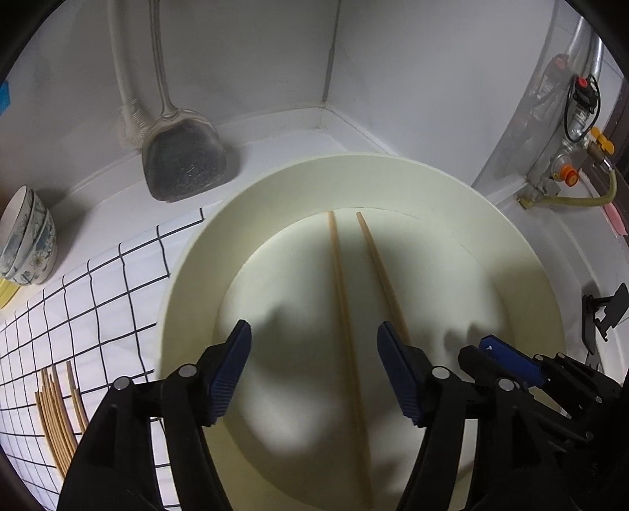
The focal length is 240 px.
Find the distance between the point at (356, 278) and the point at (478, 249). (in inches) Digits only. 5.3
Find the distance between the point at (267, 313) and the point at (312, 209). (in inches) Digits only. 3.8
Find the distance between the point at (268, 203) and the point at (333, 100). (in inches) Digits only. 10.2
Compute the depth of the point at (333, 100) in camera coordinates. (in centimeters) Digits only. 31.0
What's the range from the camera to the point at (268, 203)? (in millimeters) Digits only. 168
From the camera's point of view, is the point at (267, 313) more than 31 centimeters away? No.
